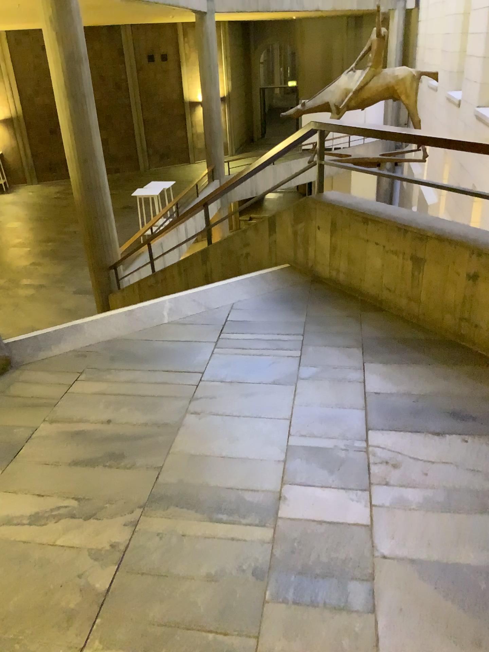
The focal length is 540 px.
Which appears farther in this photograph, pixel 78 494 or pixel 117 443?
pixel 117 443

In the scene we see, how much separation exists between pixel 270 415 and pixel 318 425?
0.21m

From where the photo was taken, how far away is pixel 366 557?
1.62 m

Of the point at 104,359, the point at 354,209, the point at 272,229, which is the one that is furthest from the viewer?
the point at 272,229

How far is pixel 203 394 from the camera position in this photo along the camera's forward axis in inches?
95.9

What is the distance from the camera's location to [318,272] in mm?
3551

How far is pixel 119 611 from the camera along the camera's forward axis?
151 centimetres

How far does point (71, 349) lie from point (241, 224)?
1.97 meters

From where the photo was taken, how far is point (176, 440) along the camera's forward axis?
216cm

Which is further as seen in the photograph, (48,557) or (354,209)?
(354,209)

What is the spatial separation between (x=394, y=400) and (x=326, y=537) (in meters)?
0.80

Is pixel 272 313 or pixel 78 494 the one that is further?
pixel 272 313

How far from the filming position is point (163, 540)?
1719 mm

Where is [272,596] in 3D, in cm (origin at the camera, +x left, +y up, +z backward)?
(-8, -78, -152)

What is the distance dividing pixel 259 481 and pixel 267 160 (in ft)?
9.06

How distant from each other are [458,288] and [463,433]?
82 cm

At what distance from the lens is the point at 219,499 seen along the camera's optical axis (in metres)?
1.87

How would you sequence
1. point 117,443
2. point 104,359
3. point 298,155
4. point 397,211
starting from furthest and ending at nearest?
point 298,155 > point 397,211 > point 104,359 > point 117,443

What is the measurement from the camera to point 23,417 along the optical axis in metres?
2.35

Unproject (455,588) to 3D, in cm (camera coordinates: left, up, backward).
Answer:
(-59, -75, -151)

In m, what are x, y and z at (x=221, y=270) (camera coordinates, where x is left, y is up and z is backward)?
(0.19, 0.43, -4.73)

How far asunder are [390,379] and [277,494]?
86 centimetres

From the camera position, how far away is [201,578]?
1586mm
